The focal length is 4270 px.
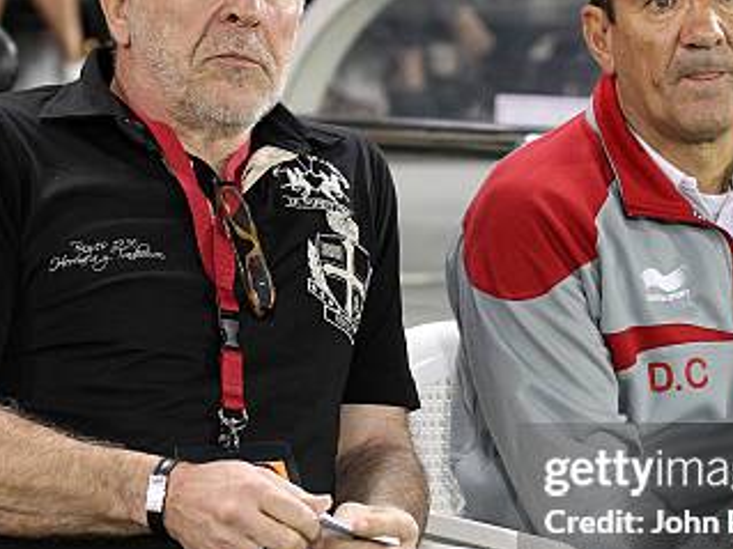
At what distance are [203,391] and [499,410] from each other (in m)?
0.49

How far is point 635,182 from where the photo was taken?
4622mm

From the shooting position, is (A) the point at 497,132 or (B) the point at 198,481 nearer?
(B) the point at 198,481

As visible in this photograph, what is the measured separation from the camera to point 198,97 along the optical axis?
430 centimetres

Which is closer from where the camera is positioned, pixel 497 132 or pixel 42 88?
pixel 42 88

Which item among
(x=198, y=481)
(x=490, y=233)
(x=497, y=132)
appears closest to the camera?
(x=198, y=481)

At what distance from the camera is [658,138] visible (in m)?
4.75

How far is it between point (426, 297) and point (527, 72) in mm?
1025

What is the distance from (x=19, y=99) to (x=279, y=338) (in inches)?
14.0

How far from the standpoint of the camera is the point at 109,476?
393 cm

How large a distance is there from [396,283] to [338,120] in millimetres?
2673

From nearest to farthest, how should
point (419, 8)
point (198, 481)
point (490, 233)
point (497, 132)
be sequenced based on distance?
point (198, 481) → point (490, 233) → point (497, 132) → point (419, 8)

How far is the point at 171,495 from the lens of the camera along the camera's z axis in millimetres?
3892

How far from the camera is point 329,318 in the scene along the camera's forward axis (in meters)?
4.34

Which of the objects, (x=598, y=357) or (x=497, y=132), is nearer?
(x=598, y=357)

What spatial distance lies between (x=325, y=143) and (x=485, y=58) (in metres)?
3.54

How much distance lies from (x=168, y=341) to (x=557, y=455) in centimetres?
52

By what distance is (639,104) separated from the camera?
4.75 meters

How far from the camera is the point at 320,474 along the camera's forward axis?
4312mm

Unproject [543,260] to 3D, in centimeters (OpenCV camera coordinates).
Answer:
(19, -1, 450)

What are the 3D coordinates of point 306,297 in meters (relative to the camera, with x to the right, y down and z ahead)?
(-0.06, 0.02, 4.32)

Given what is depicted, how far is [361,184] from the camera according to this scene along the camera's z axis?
179 inches

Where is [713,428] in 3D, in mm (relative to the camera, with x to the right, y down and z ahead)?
(373, 166, 4587)
